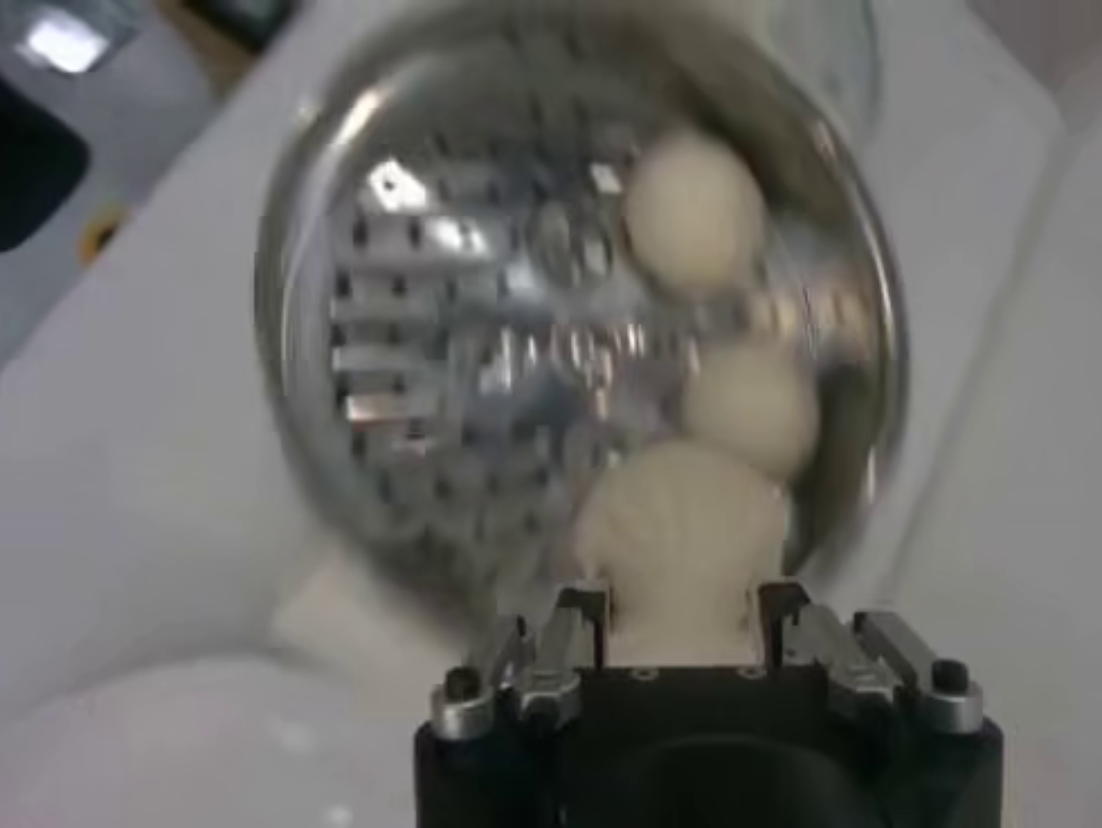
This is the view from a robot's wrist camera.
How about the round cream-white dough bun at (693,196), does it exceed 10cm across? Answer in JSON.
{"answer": false}

